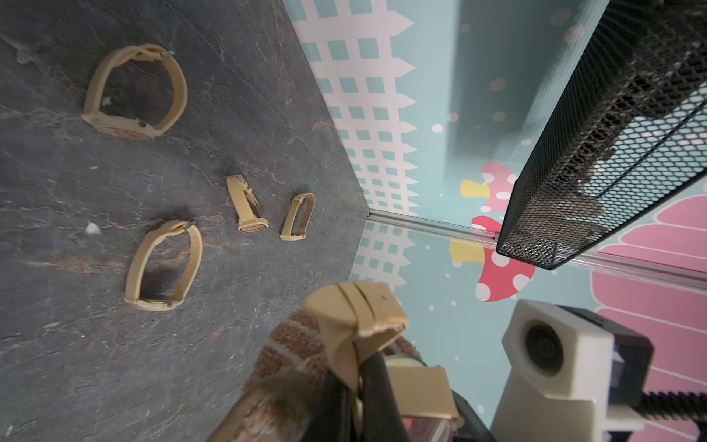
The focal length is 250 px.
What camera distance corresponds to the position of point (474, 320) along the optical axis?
26.83 inches

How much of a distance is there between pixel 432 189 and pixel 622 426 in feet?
1.917

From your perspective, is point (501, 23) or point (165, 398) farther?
point (501, 23)

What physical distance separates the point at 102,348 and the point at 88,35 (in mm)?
216

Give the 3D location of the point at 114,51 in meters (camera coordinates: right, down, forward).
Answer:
(-0.172, -0.109, 0.175)

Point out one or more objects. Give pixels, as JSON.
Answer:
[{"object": "beige watch", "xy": [355, 314]}]

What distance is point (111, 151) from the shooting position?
0.600ft

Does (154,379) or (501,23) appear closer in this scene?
(154,379)

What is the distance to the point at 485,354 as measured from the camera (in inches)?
25.36

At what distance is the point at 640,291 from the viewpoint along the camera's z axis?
61.4cm

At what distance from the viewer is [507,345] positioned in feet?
0.443

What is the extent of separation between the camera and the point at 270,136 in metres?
0.334

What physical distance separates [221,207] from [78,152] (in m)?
0.123

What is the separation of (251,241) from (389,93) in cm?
32.3

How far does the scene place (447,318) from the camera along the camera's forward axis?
2.297ft

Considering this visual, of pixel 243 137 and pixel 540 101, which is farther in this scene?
pixel 540 101

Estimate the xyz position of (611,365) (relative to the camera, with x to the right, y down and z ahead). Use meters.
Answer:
(0.097, 0.054, 0.094)

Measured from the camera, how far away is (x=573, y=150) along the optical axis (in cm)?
21.1
